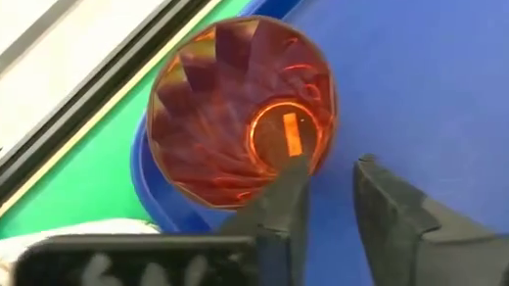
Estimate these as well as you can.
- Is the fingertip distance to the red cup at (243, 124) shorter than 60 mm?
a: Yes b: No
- b: No
